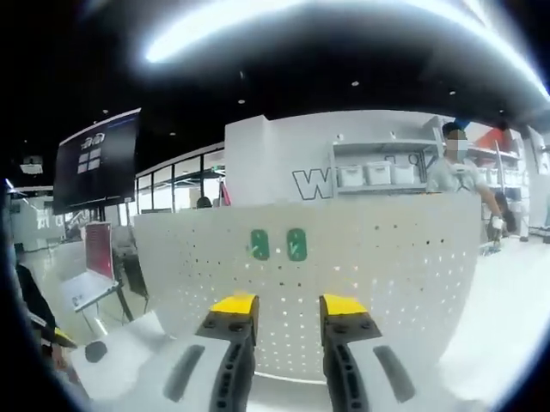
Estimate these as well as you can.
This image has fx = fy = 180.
Along the viewing direction, how far away is the board at pixel (387, 275)? Measure in cm. Format: JSON
Answer:
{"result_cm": 20.5}
does the camera sit more than 10 centimetres from the surface at (294, 231)
Format: JSON
Answer:
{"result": true}
Taking 500 centimetres as the threshold, is the surface at (287, 172) beyond it from the camera? Format: JSON
Answer:
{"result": false}
Between the surface at (288, 176) and the surface at (347, 355), which is further from where the shot was taken? Format: JSON
Answer:
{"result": "surface at (288, 176)"}
How far from the surface at (321, 237) is the board at pixel (387, 275)? Measure in cm. Format: JSON
Answer:
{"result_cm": 10.5}
